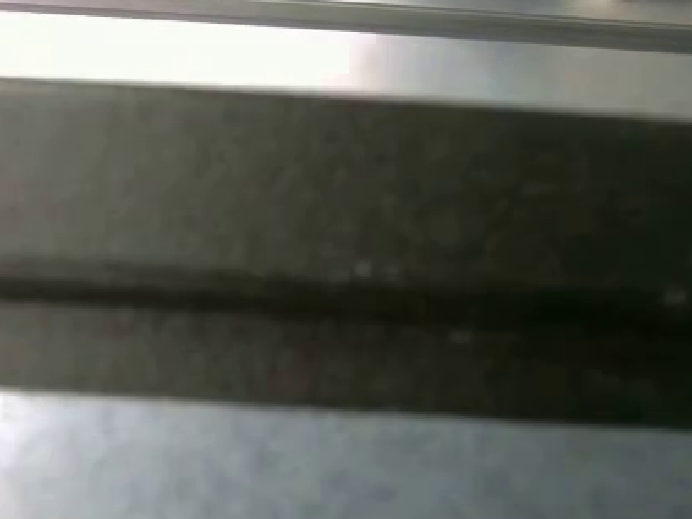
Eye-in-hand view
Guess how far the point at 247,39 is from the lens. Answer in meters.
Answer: 0.22 m
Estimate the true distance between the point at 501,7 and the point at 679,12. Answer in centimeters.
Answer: 6 cm
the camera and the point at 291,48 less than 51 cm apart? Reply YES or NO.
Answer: YES
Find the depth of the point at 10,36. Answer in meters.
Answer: 0.22 m
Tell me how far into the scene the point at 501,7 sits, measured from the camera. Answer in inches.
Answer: 9 in
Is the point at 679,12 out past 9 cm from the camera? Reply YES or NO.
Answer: YES
